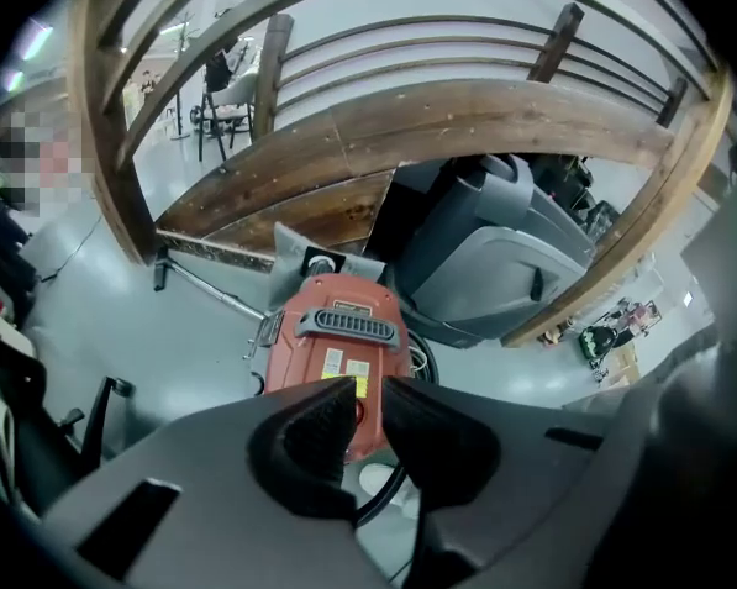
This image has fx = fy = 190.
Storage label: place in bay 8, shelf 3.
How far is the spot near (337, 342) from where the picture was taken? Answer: ~26.2 centimeters
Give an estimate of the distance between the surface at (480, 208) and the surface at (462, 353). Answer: ~71.4 centimeters
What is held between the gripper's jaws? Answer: Nothing that can be seen.
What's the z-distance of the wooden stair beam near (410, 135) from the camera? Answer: ~36.4 centimeters
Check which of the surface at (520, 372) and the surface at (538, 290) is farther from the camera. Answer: The surface at (520, 372)
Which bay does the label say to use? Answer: Bay 8.
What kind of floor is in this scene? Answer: It is a smooth, shiny, pale grey-green indoor floor.
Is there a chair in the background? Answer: Yes, there is a chair in the background.
